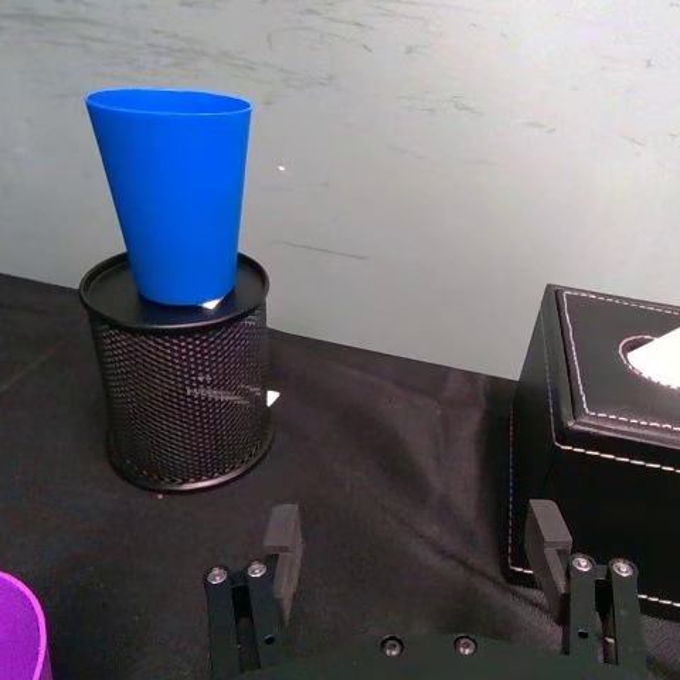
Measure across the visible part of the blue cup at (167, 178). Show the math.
Physical span ≈ 9.7 cm
Endpoints: (167, 89), (167, 303)
Span in pixels = 303 - 89 = 214 px
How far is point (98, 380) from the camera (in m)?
0.35
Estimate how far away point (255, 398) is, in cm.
28.0
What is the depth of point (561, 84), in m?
0.52
